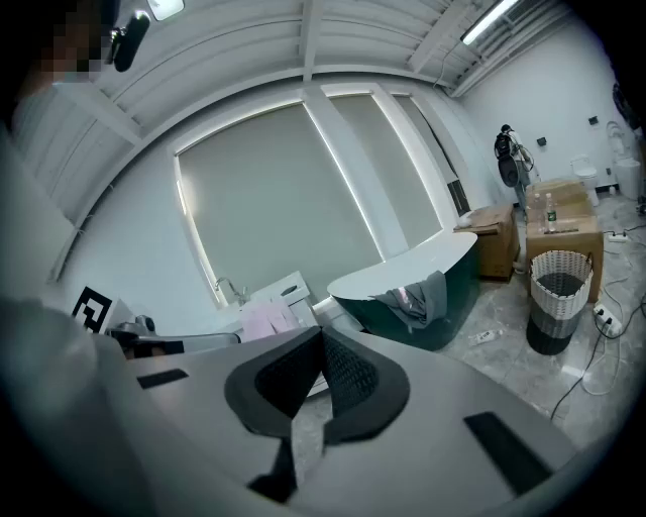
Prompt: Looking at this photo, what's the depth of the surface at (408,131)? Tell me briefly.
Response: 1.40 m, roughly.

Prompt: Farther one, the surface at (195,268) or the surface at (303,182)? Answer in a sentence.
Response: The surface at (303,182), it's more distant.

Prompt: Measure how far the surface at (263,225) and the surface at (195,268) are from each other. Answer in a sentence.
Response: That's roughly 0.66 m.

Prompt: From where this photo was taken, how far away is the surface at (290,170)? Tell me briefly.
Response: Roughly 1.30 m from the viewpoint.

